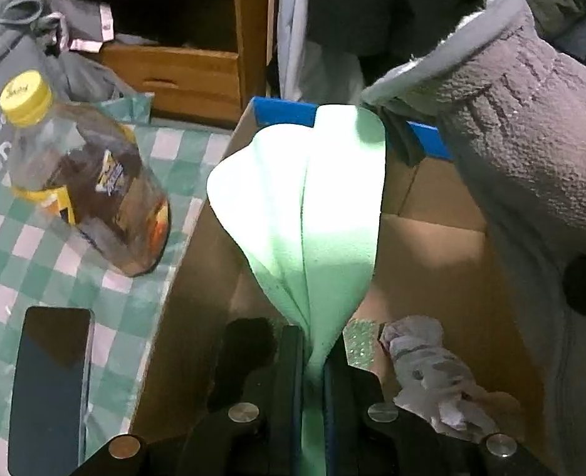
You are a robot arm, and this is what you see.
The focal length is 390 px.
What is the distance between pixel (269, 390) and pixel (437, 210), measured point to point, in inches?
10.4

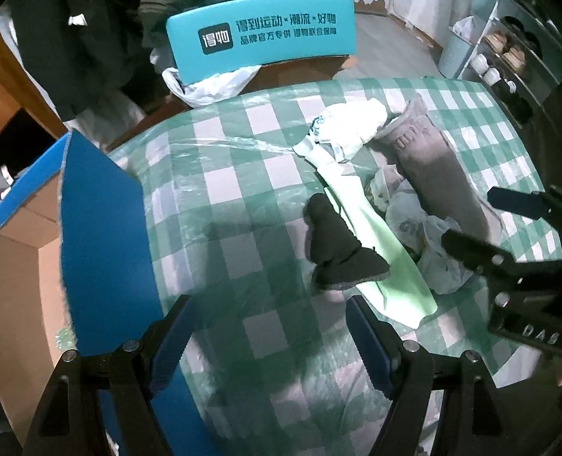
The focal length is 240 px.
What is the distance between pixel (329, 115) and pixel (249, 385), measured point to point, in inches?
10.0

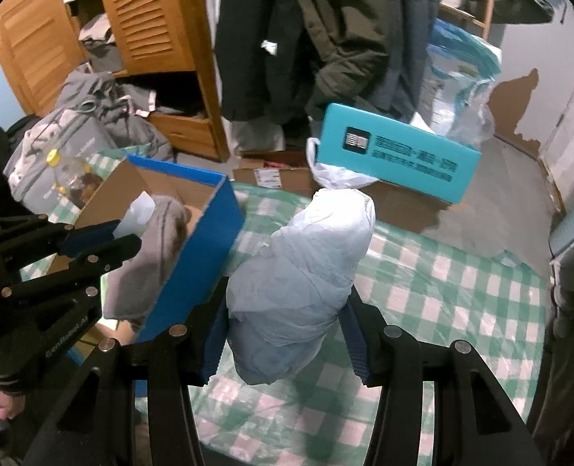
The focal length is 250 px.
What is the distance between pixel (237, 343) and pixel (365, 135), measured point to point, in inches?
18.0

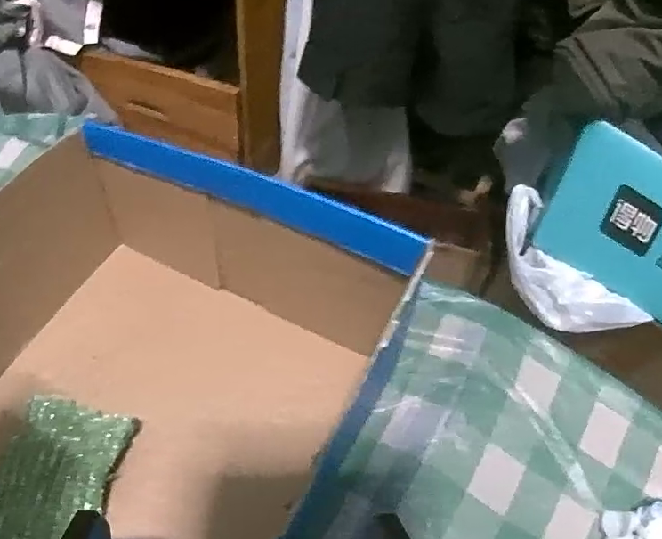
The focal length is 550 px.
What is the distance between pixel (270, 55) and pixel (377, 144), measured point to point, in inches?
8.0

